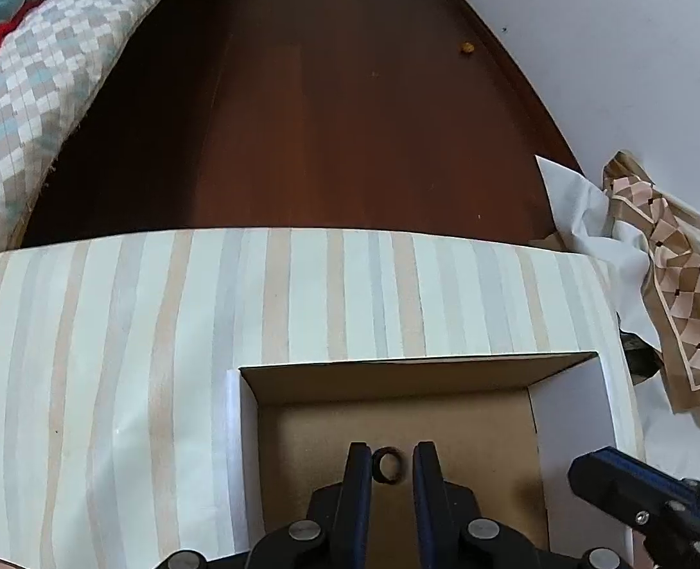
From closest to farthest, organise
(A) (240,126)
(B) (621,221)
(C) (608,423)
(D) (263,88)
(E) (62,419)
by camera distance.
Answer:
(C) (608,423) → (E) (62,419) → (B) (621,221) → (A) (240,126) → (D) (263,88)

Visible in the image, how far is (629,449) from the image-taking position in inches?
8.62

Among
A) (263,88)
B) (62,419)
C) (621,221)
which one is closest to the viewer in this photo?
(62,419)

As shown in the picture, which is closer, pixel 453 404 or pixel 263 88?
pixel 453 404

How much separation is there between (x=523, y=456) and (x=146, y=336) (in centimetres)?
24.0

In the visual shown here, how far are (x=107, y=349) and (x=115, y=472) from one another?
73 mm

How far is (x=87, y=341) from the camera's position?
20.4 cm

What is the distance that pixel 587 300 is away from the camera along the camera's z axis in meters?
0.275

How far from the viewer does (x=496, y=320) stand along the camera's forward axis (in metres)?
0.251

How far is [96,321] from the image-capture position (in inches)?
8.27

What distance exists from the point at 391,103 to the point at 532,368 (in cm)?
103.6

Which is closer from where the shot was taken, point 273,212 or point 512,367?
point 512,367

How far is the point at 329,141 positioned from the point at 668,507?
0.965m

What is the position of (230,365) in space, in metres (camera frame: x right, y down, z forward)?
(-0.068, 0.043, 0.210)

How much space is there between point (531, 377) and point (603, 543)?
0.347 feet

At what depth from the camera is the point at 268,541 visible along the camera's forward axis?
0.227 feet

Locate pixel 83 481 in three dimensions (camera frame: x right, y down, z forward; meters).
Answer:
(-0.154, 0.100, 0.162)

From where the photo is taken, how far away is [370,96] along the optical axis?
105.2cm

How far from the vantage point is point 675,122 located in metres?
0.599

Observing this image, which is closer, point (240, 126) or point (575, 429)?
point (575, 429)

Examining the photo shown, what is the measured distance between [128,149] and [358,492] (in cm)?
102.8

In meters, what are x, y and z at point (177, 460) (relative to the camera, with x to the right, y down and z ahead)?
(-0.095, 0.090, 0.182)

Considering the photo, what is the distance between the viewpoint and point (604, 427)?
15.9 cm
